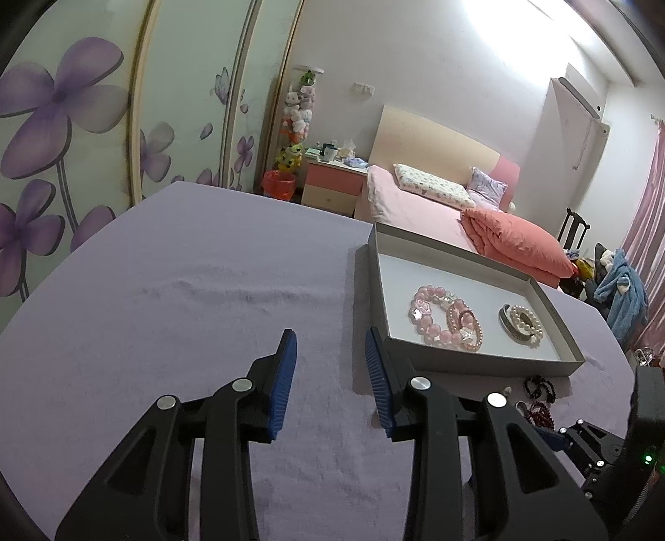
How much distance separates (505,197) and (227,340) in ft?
8.73

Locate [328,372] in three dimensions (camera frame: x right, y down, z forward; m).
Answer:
(-0.003, 0.077, 0.187)

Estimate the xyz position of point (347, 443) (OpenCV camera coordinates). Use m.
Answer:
(0.010, 0.114, 0.144)

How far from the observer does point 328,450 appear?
13.6 centimetres

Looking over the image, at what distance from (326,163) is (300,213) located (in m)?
1.57

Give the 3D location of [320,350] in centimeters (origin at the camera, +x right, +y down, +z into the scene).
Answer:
(-1.0, 6.4, 20.2)

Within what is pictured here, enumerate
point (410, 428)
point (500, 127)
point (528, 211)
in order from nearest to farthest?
point (410, 428)
point (500, 127)
point (528, 211)

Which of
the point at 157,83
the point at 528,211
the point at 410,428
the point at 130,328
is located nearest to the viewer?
the point at 410,428

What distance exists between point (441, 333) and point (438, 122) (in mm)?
2216

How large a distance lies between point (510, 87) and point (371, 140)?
4.978 ft

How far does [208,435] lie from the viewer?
52 millimetres

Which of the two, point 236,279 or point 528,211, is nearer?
point 236,279

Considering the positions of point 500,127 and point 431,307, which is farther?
point 500,127

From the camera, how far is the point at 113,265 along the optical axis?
204mm

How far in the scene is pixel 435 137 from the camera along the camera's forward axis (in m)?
1.84

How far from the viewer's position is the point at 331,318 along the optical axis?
0.23 meters

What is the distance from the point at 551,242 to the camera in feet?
3.64

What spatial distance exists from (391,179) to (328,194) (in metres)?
0.50

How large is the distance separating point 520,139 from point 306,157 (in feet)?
6.76

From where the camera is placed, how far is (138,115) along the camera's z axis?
47.8cm

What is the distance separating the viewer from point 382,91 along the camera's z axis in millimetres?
1719

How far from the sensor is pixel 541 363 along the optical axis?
0.20 m

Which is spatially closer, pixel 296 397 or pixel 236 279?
pixel 296 397
